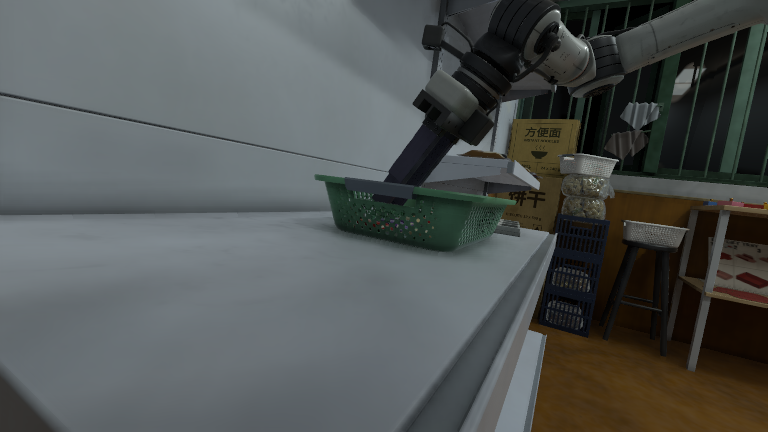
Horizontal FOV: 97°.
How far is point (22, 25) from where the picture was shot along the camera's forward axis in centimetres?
27.1

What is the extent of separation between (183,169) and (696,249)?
279.6 centimetres

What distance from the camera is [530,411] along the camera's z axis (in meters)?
1.051

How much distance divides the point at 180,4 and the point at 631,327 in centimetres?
286.3

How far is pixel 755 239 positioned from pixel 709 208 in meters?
0.492

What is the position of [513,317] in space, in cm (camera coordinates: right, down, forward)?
(7.7, 6.0, 20.5)

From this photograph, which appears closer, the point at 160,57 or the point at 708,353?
the point at 160,57

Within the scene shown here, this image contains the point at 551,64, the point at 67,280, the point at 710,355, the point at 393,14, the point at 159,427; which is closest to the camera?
the point at 159,427

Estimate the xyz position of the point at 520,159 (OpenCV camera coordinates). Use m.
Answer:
(0.971, -0.402, 2.443)

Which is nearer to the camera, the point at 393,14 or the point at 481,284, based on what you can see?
the point at 481,284

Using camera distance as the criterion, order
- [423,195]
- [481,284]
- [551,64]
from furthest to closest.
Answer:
[551,64] → [423,195] → [481,284]

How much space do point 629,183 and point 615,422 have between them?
5.379 feet

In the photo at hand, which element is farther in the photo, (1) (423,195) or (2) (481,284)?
(1) (423,195)

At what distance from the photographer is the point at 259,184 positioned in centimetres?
50.2

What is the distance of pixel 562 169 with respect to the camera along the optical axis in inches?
85.25

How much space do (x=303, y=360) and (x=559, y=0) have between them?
10.498ft

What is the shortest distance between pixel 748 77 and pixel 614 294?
157.6 centimetres

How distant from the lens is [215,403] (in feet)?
0.304

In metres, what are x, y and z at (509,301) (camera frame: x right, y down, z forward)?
(0.086, 0.059, 0.236)

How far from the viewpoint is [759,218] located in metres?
2.000

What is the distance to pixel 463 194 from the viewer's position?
1.081 ft

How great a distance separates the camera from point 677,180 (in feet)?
7.153

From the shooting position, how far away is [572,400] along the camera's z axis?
1.352m
